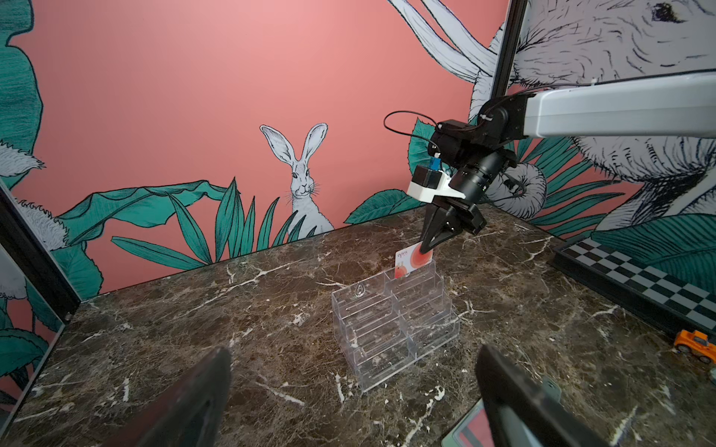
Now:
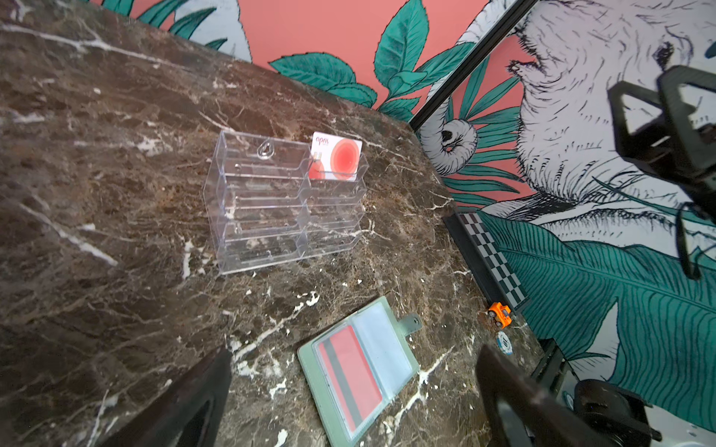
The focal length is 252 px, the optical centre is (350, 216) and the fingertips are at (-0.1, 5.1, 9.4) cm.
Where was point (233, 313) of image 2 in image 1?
[381, 421]
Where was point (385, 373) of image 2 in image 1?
out of view
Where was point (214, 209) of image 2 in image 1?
[344, 345]
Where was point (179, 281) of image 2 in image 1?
[340, 405]
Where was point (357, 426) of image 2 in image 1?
out of view
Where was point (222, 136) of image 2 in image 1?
[332, 295]
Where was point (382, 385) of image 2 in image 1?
out of view
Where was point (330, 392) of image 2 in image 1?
out of view
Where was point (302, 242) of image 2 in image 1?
[412, 345]
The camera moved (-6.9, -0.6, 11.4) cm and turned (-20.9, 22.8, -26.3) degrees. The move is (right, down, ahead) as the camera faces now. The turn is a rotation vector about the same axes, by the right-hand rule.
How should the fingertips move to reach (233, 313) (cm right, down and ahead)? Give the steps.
Same point in image 1: (381, 421)
Lens distortion: small, but non-square pixels can throw off triangulation
Depth by eye ≈ 25.9 cm
Right of the camera ≈ -12.0 cm
Down from the camera ≈ 9.4 cm
From the fingertips = (right, down, depth) − fingertips = (-12.0, 9.4, 25.9) − (-0.1, 5.1, 9.4) = (-11.9, 4.3, 16.5) cm
Would closing now pinch that exact spot? no
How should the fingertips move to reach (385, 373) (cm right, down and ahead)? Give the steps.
Same point in image 1: out of view, so can't triangulate
Depth by eye ≈ 31.6 cm
Right of the camera ≈ 4.4 cm
Down from the camera ≈ 18.5 cm
From the fingertips = (right, down, depth) − fingertips = (4.4, 18.5, 31.6) − (-0.1, 5.1, 9.4) = (4.5, 13.4, 22.2) cm
Would closing now pinch that exact spot? no
